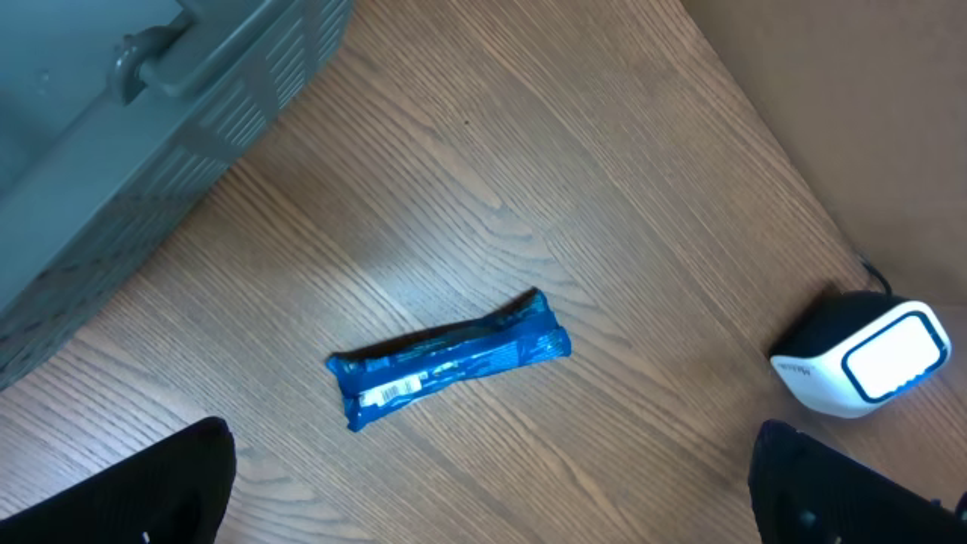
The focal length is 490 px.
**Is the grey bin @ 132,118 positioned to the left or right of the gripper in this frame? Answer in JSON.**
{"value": "left"}

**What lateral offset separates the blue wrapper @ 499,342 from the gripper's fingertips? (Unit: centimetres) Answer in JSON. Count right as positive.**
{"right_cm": 1.1}

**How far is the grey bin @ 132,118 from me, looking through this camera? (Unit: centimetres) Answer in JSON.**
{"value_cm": 16.1}

